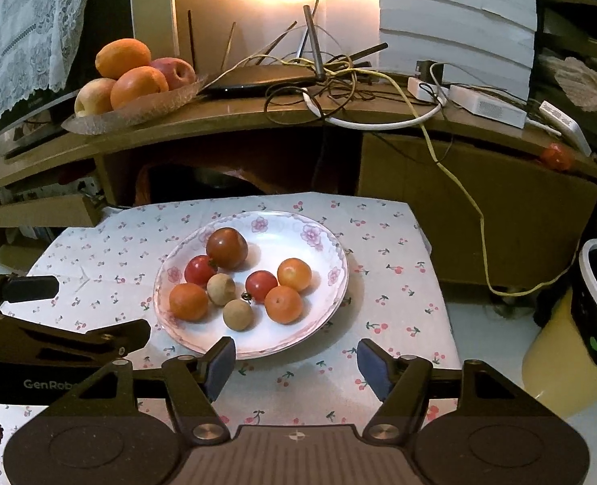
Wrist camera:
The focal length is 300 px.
Roughly how far is point (x=254, y=67) from the dark red tomato located at (x=227, y=247) in the actual scene in centimetres? No need to be exact.
Answer:
42 cm
the depth at the small red fruit located at (x=261, y=287) in centimetres? No need to be exact.
Answer:
25 cm
What distance separates the small red fruit located at (x=261, y=287) from the white flowered plate located at (x=320, y=249) in centimetres? No need to be exact.
Answer:
7 cm
How far would I have to move to get from point (x=390, y=162) to point (x=53, y=211) in a straight line in centimetres? No need to be exact.
Answer:
56 cm
Of point (x=390, y=162) and the dark red tomato located at (x=227, y=247), which sits deeper in the scene?
Answer:
point (x=390, y=162)
In this picture, how far from the camera is the white flowered plate located at (x=320, y=249) in centimetres? No need to be exact.
Answer:
30 cm
Who's closer to the camera, point (x=254, y=67) or point (x=250, y=387)?
Answer:
point (x=250, y=387)
